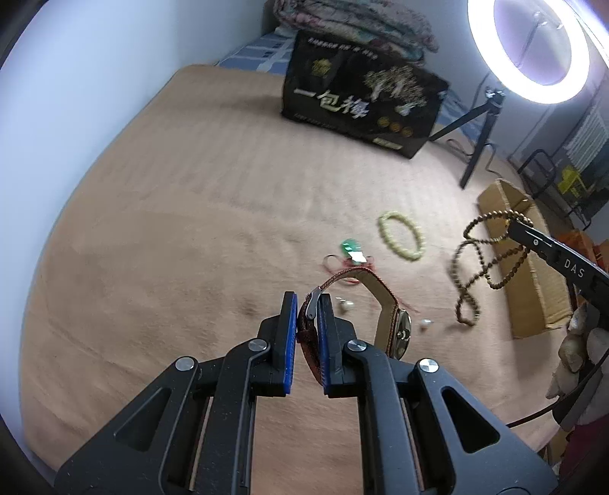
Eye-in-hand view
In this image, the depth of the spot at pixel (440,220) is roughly 11.2 inches.
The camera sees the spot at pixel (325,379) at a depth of 2.6 inches.
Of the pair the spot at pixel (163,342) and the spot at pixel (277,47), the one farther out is the spot at pixel (277,47).
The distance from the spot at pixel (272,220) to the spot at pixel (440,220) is 8.8 inches.
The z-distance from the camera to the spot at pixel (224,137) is 11.0 inches.
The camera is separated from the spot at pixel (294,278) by 8.0 inches.
